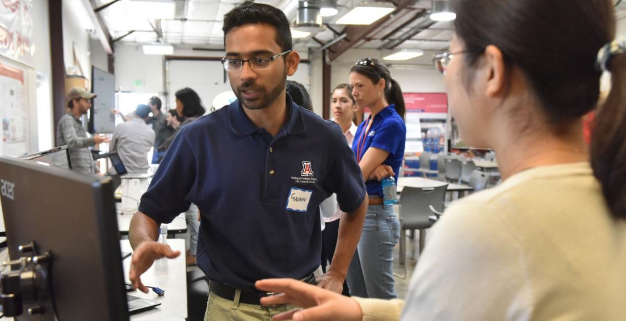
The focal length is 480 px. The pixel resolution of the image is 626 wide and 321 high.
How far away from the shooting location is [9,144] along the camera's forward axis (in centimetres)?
489

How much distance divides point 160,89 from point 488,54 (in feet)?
39.4

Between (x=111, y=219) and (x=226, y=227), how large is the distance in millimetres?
803

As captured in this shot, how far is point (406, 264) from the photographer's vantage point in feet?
16.6

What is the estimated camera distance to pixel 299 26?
23.1 feet

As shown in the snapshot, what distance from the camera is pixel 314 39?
1166 cm

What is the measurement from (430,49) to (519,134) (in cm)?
1314

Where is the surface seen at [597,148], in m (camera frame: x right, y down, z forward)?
(0.38, -0.02, 0.64)

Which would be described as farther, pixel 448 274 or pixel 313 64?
pixel 313 64

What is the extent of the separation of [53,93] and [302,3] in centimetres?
375

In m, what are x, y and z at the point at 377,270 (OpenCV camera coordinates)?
(0.38, 0.65, 2.84)

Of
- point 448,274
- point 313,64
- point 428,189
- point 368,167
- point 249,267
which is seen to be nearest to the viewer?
point 448,274

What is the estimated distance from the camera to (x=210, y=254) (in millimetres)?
1427

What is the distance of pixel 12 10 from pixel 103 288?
5.49 meters

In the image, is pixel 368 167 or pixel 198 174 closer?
pixel 198 174

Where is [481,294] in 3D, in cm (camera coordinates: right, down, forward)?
(20, 16, 58)

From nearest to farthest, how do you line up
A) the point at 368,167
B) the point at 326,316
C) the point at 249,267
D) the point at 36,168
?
the point at 36,168 → the point at 326,316 → the point at 249,267 → the point at 368,167

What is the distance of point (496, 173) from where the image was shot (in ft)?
23.8

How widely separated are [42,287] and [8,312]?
0.07 m

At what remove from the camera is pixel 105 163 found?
34.0 ft

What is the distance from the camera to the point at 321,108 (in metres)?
12.8

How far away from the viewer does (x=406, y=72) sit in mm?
13524

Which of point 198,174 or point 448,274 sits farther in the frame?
point 198,174
